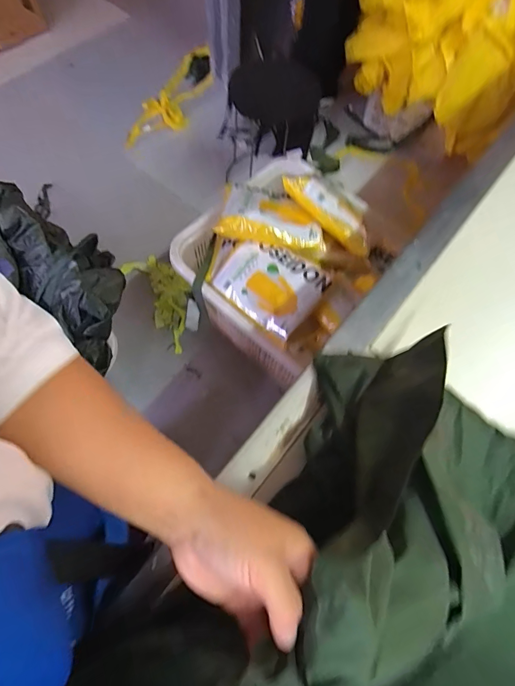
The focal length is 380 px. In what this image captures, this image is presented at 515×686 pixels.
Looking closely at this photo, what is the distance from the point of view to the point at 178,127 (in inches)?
77.05

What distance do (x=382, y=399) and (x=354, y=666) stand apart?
0.868 feet

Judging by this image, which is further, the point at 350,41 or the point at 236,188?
the point at 350,41

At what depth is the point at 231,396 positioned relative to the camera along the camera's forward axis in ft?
4.54

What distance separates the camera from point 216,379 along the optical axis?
140.7cm

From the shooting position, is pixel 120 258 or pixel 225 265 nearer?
pixel 225 265

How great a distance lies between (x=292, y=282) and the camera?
1032 mm

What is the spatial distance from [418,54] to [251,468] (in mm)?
1983

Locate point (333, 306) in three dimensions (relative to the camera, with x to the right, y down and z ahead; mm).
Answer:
(204, -100, 1017)

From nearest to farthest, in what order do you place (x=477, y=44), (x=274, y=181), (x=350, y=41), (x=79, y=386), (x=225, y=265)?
(x=79, y=386)
(x=225, y=265)
(x=274, y=181)
(x=477, y=44)
(x=350, y=41)

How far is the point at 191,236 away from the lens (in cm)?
116.4

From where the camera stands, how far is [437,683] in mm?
383

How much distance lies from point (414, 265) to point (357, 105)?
2.12 m

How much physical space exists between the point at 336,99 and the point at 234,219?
1.75 metres

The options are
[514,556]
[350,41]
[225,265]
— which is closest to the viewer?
[514,556]

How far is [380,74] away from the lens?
1829mm

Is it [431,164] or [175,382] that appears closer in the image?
[175,382]

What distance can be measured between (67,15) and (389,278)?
252.7cm

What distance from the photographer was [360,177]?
76.46 inches

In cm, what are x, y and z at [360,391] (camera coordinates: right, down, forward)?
(12.8, 6.1, 47.4)

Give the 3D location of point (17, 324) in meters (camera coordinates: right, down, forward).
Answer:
(-0.170, -0.013, 0.268)

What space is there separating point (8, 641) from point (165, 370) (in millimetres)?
1241

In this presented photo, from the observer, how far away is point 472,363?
22.09 inches
